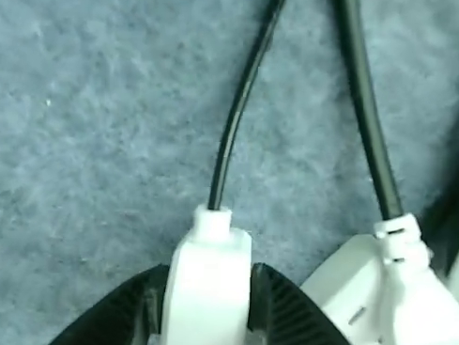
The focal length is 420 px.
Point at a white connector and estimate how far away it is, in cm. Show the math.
Pixel: (207, 295)
Edges: (163, 313), (246, 323)
Apparent size = sqrt((246 - 163)**2 + (323 - 313)**2) = 84 px
Real size ~ 2.2 cm
Depth = focal length * real size / apparent size = 420 * 2.2 / 84 = 11.0 cm
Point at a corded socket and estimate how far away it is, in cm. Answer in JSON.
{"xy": [344, 286], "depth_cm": 12.3}
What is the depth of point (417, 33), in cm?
11.1
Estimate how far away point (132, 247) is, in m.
0.138
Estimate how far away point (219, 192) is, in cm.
11.9
